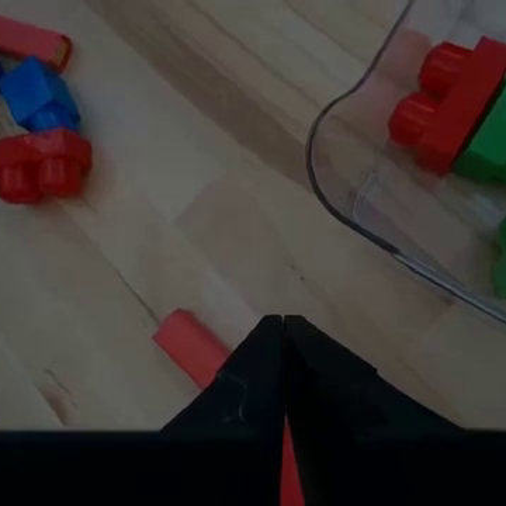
length (the red block at (436, 117)):
7 centimeters
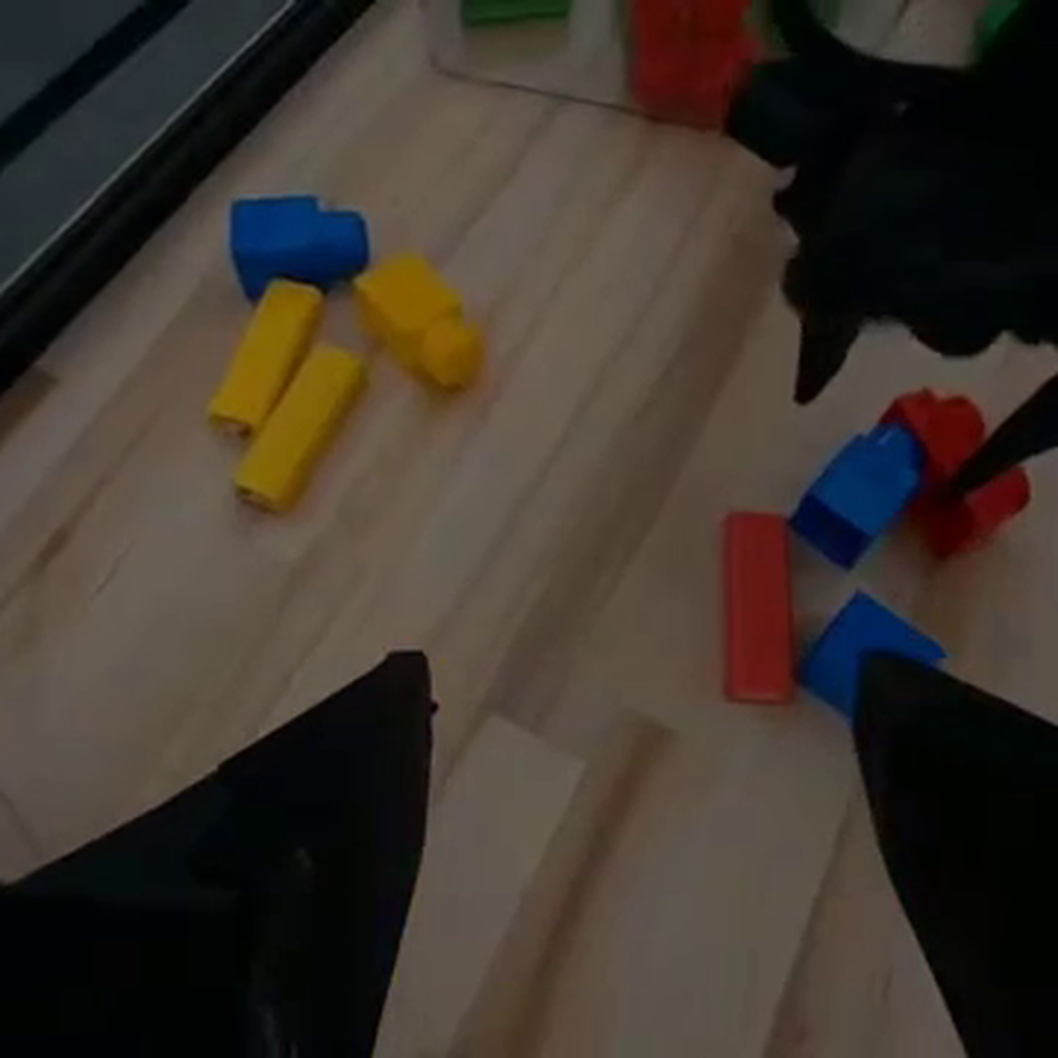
length (the blue block at (853, 501)):
6 centimeters
